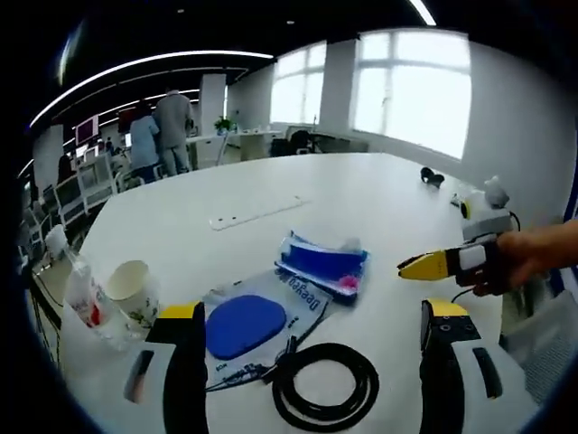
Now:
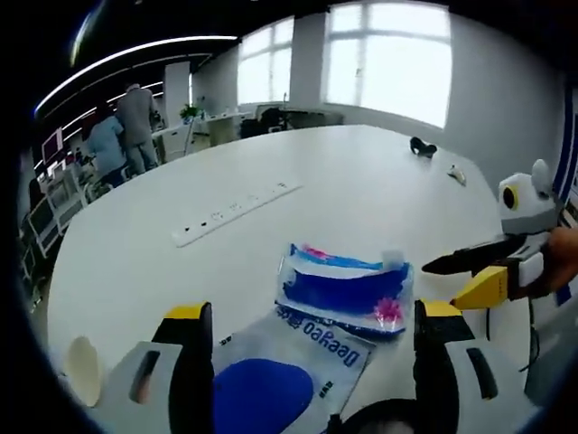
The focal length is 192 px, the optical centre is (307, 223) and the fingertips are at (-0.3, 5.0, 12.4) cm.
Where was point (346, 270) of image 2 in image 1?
[323, 249]
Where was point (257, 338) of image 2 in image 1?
[257, 283]
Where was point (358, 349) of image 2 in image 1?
[319, 298]
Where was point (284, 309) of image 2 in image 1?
[280, 270]
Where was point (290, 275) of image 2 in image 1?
[287, 248]
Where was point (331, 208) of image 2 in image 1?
[334, 218]
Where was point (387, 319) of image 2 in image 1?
[347, 287]
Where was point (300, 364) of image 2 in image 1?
[280, 302]
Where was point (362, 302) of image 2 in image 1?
[331, 272]
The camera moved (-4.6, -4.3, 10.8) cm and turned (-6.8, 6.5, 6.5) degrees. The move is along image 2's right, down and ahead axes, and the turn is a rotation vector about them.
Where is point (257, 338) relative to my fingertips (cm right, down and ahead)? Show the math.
Same point in image 1: (257, 283)
Lens distortion: too large to triangulate
Depth by eye ≈ 15.3 cm
Right of the camera ≈ -4.7 cm
Down from the camera ≈ 10.9 cm
Offset = (right, down, depth) - fingertips = (-4.7, 10.9, 15.3) - (-0.3, 5.0, 12.4) = (-4.4, 5.9, 2.9) cm
Between the fingers? no
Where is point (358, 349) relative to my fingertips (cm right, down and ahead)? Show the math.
Same point in image 1: (319, 298)
Lens distortion: too large to triangulate
Depth by eye ≈ 13.8 cm
Right of the camera ≈ 4.4 cm
Down from the camera ≈ 11.1 cm
Offset = (right, down, depth) - fingertips = (4.4, 11.1, 13.8) - (-0.3, 5.0, 12.4) = (4.7, 6.1, 1.4) cm
Between the fingers? no
